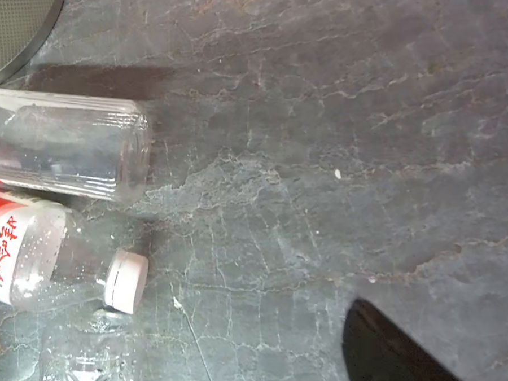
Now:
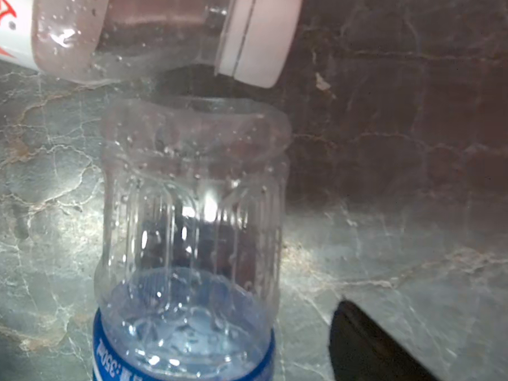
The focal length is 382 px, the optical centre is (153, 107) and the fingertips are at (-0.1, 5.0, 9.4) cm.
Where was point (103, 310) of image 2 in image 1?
out of view
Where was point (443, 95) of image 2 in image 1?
[241, 312]
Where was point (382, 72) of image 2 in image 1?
[208, 297]
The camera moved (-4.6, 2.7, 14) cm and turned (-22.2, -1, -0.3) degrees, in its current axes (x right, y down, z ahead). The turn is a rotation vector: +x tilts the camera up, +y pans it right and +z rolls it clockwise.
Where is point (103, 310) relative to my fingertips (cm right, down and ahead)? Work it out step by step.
Match in image 1: out of view, so can't triangulate
Depth by eye ≈ 12.9 cm
Right of the camera ≈ -1.7 cm
Down from the camera ≈ 6.4 cm
From the fingertips = (right, down, depth) − fingertips = (-1.7, 6.4, 12.9) − (-0.1, 5.0, 9.4) = (-1.6, 1.4, 3.5) cm
Between the fingers? no
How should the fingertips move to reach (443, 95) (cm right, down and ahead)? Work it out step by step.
Match in image 1: (241, 312)
Lens distortion: small
Without the rotation = (241, 312) rotated by (22.2, 1, 0.3) degrees = (237, 148)
Parallax in x = 237 − 443 = -206 px
Pixels from centre = 237 − 153 = 84 px
Depth = (focal length × move right − pixels from centre × move ahead) / parallax = (382 × (-4.6) − 84 × 14) / (-206) = (-1757.2 − 1176) / (-206) = -2933.2 / (-206) = 14.2 cm
Right of the camera = (x − centre x) × depth / focal length = (443 − 153) × 14.2 / 382 = 10.8 cm
Down from the camera = (y − centre y) × depth / focal length = (95 − 107) × 14.2 / 382 = -0.4 cm
From the fingertips = (right, down, depth) − fingertips = (10.8, -0.4, 14.2) − (-0.1, 5.0, 9.4) = (10.9, -5.4, 4.8) cm
Between the fingers? no
